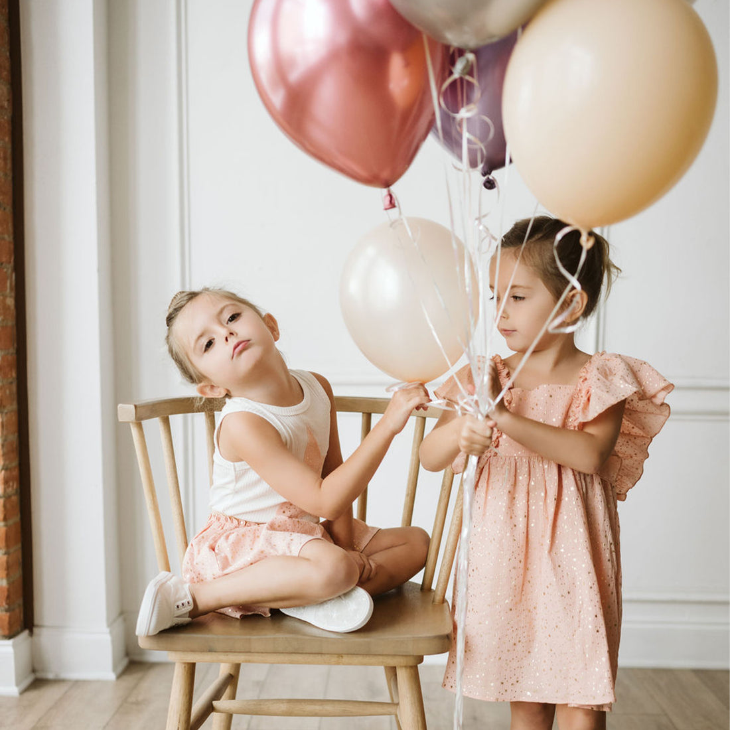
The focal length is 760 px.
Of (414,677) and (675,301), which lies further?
(675,301)

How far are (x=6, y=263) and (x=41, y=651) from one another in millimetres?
944

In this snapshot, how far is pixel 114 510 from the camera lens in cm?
193

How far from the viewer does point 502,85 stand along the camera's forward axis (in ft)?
3.03

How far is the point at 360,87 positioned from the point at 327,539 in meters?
0.69

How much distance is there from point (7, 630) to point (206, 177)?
1.19 metres

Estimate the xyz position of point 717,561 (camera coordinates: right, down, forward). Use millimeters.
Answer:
(896, 500, 1937)

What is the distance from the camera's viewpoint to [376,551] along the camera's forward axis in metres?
1.23

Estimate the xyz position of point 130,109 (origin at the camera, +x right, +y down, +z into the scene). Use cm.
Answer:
(-58, -63, 190)

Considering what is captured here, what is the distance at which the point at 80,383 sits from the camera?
6.02ft

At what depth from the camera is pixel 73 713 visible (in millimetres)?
1668

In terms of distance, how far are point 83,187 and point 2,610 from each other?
1014mm

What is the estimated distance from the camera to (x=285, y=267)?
1.92 meters

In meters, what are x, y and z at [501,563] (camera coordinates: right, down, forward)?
(0.20, 0.29, 1.13)

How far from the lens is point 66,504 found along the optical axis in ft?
6.10

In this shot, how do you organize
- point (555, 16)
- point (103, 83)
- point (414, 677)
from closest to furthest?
point (555, 16) → point (414, 677) → point (103, 83)

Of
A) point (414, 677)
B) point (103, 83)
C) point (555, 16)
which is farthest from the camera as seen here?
point (103, 83)

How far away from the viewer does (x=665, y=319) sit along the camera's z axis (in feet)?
6.26

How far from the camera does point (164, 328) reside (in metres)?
1.92

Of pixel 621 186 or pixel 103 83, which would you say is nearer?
pixel 621 186

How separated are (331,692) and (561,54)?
4.94ft

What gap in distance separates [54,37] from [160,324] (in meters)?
0.71

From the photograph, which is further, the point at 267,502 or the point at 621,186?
the point at 267,502
